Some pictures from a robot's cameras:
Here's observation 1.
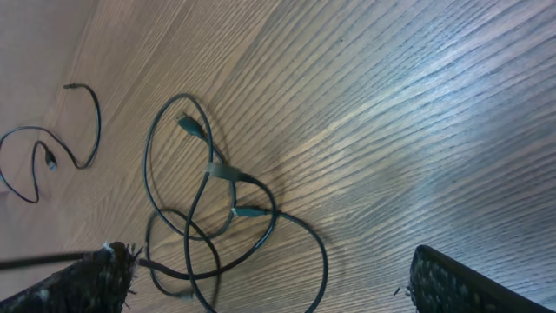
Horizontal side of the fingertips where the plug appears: left
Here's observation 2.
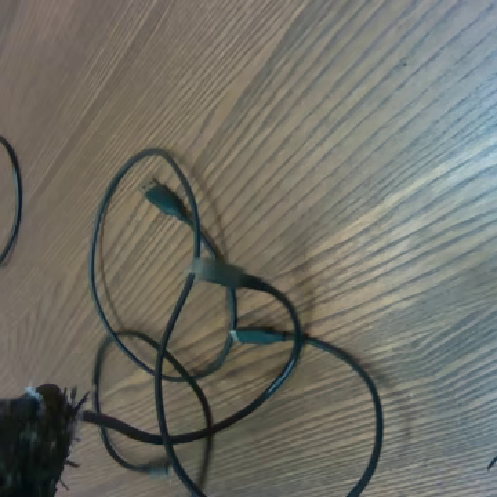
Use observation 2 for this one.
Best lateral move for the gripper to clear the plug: right.
